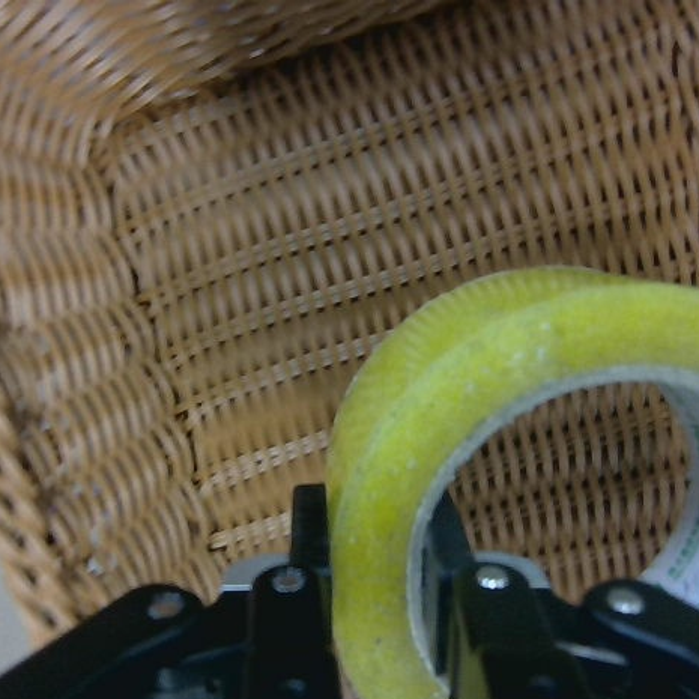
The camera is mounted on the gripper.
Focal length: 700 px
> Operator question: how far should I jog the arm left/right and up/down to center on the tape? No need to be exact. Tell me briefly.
Approximately 2 centimeters to the right and 5 centimeters up.
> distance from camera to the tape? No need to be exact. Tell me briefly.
12 centimeters.
